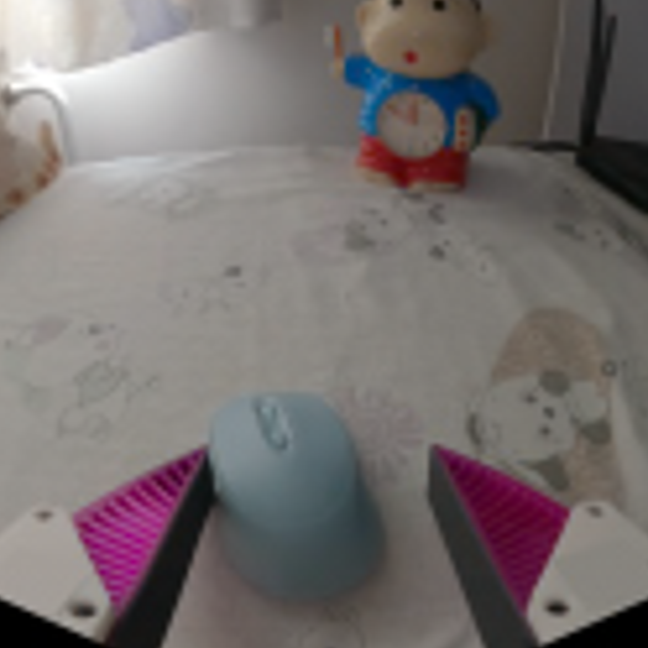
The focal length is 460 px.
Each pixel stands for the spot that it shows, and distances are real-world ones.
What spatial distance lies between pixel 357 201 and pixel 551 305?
0.19 metres

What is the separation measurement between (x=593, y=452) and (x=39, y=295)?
0.37m

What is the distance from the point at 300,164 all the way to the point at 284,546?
38.4 centimetres

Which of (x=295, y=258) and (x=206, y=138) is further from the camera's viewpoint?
(x=206, y=138)

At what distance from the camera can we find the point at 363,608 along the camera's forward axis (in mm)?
155

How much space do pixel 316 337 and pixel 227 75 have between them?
0.55 metres

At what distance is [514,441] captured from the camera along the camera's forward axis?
0.697 feet

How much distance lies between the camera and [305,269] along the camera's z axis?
316 mm

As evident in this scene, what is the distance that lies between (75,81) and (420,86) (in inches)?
23.28

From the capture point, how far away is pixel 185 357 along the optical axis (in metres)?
0.25

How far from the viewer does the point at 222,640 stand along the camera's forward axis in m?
0.14

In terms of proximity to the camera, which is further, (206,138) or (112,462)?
(206,138)

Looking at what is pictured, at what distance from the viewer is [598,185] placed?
43.7 cm

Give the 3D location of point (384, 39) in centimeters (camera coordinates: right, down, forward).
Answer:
(4.9, -23.0, 31.8)

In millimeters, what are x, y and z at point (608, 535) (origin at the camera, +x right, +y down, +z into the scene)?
(68, 53, 85)

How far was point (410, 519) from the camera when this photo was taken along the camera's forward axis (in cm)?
18.5

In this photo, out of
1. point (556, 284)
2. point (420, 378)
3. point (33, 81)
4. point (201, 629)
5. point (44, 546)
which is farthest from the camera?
point (33, 81)

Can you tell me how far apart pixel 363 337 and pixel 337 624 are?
0.535 ft

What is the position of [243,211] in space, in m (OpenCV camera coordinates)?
(-0.069, -0.094, 0.376)

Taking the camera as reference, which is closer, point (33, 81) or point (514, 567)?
point (514, 567)

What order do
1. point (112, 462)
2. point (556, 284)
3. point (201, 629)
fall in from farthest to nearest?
point (556, 284) > point (112, 462) > point (201, 629)

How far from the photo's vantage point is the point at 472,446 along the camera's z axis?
0.21 m

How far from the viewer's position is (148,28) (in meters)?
0.49
